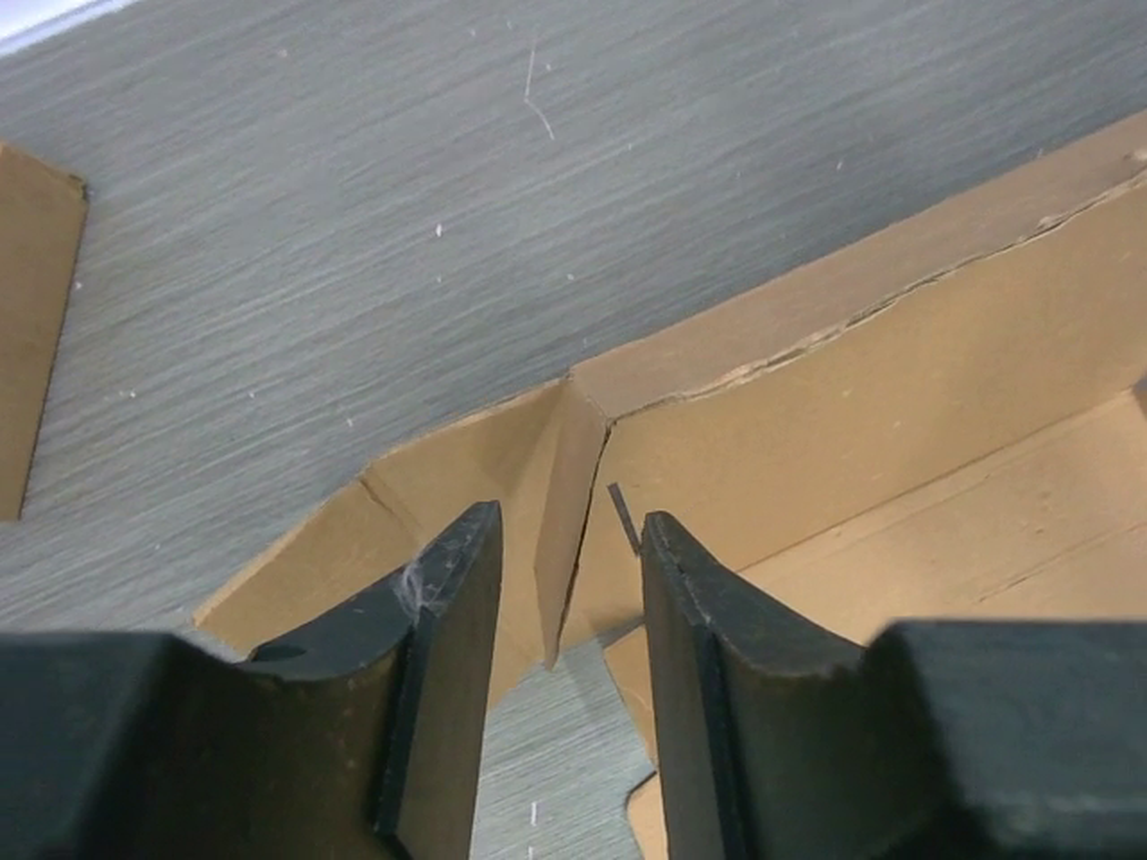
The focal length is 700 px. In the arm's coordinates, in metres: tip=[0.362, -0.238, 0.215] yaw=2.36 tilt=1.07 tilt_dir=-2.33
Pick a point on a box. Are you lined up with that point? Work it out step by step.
Box: at (974, 412)
Going straight down, the gripper lands at: (587, 544)
Error right in the image ≈ 0.161 m
Error up in the image ≈ 0.051 m
Image right, in the arm's axes = (cos(yaw), sin(yaw)) = (cos(2.36), sin(2.36)) = (-0.710, 0.704)
Image up, in the arm's axes = (-sin(yaw), cos(yaw)) = (-0.704, -0.710)
Move = error right × image right + error up × image up = 0.161 × (-0.710, 0.704) + 0.051 × (-0.704, -0.710) = (-0.150, 0.077) m
New position = tip + move = (0.362, -0.238) + (-0.150, 0.077) = (0.212, -0.161) m
Distance to move = √((-0.150)² + 0.077²) = 0.169 m
Lined up (within 0.02 m)? 0.169 ≥ 0.02, so no
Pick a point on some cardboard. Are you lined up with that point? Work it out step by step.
Cardboard: at (42, 197)
Going straight down, the gripper lands at: (587, 544)
Error right in the image ≈ -0.279 m
Error up in the image ≈ 0.171 m
Image right, in the arm's axes = (cos(yaw), sin(yaw)) = (cos(2.36), sin(2.36)) = (-0.710, 0.704)
Image up, in the arm's axes = (-sin(yaw), cos(yaw)) = (-0.704, -0.710)
Move = error right × image right + error up × image up = -0.279 × (-0.710, 0.704) + 0.171 × (-0.704, -0.710) = (0.078, -0.318) m
New position = tip + move = (0.362, -0.238) + (0.078, -0.318) = (0.440, -0.556) m
Distance to move = √(0.078² + (-0.318)²) = 0.327 m
Lined up (within 0.02 m)? 0.327 ≥ 0.02, so no
